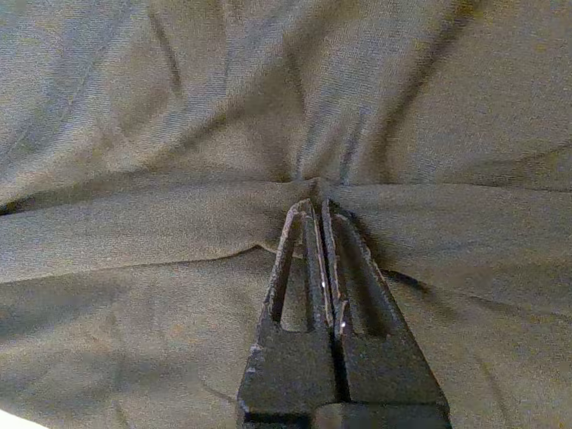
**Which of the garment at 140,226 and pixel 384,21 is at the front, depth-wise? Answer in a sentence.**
Pixel 384,21 is closer to the camera.

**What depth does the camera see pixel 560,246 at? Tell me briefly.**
Around 9.8 cm.

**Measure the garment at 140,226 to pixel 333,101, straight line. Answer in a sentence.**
That's roughly 7.4 cm.

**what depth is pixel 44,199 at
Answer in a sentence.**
The camera is 14.3 cm from pixel 44,199.

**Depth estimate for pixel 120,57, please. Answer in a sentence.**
The camera is 11.8 cm from pixel 120,57.

